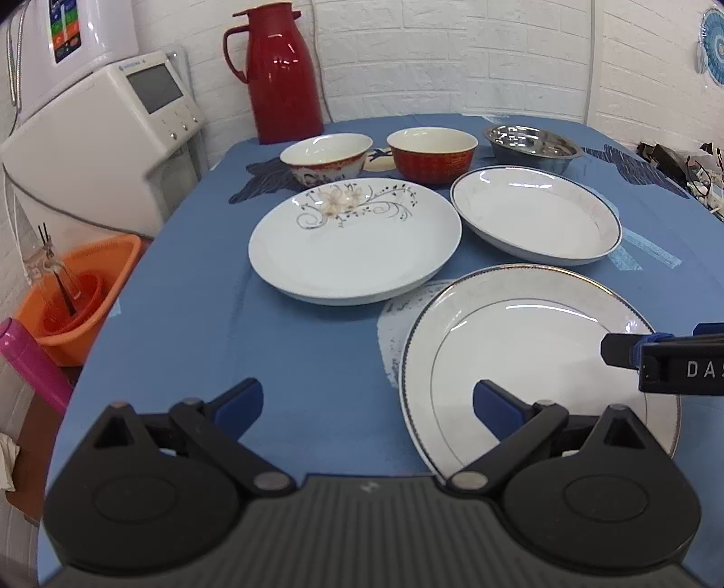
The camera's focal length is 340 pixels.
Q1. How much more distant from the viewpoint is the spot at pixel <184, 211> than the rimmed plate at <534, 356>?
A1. roughly 21.9cm

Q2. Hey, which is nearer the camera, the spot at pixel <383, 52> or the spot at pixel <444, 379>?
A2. the spot at pixel <444, 379>

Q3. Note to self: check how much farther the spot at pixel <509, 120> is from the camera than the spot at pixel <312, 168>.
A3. roughly 28.0cm

